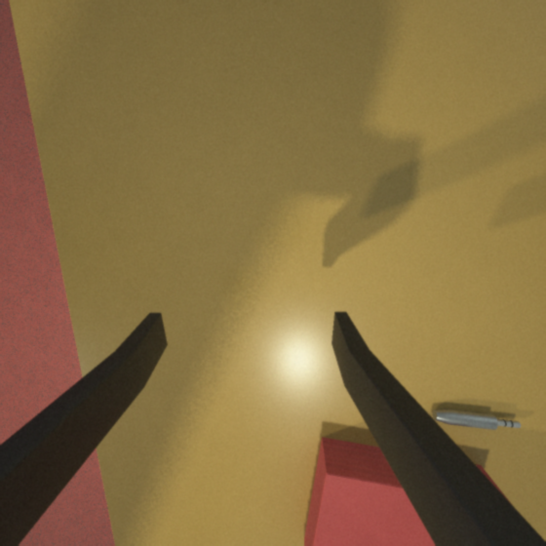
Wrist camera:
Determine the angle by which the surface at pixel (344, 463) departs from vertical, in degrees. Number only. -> 0
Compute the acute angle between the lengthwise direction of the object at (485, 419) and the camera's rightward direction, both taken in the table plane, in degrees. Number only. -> 4
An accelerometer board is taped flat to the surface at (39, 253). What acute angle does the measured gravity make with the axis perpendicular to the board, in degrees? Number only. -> 0
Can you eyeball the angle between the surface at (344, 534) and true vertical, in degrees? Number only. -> 90
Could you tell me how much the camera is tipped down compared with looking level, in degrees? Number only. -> 81
